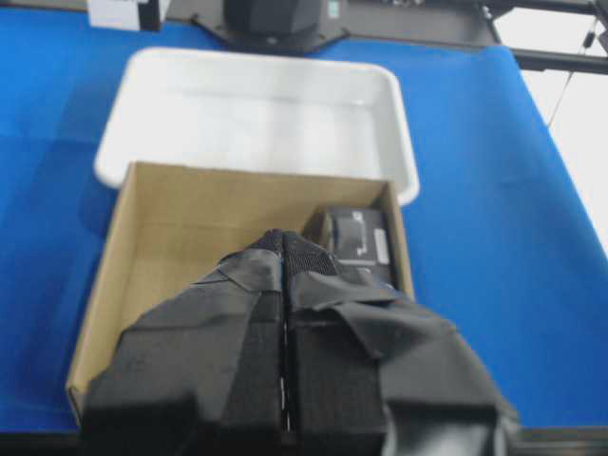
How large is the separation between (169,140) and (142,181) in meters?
0.128

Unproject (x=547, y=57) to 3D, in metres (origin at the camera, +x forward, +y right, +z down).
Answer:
(0.843, 0.357, -0.233)

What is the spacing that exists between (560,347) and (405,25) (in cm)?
52.6

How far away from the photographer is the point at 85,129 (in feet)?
2.043

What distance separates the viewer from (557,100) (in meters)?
0.840

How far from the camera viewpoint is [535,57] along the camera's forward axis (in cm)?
84.0

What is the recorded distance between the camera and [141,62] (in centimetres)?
65.5

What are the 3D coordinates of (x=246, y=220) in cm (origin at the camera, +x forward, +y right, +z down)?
(54.4, -4.2, -0.3)

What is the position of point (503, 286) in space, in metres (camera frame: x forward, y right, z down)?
(0.536, 0.187, 0.055)

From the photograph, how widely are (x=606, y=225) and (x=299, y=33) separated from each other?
0.424 meters

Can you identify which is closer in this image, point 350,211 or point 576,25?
point 350,211

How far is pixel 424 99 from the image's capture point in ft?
2.364

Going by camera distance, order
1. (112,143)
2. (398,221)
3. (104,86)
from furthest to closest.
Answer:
1. (104,86)
2. (112,143)
3. (398,221)

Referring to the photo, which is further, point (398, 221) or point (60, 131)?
point (60, 131)

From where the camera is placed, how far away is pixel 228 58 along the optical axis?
2.211ft

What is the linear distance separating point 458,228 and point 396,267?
14.3 centimetres

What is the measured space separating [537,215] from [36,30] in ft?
2.029

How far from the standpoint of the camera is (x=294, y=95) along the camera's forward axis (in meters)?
0.697

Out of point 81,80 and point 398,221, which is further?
point 81,80

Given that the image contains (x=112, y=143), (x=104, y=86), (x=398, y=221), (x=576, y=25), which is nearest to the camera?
(x=398, y=221)

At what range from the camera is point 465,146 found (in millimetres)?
667

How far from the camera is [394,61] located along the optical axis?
772mm

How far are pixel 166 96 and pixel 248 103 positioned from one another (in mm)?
92
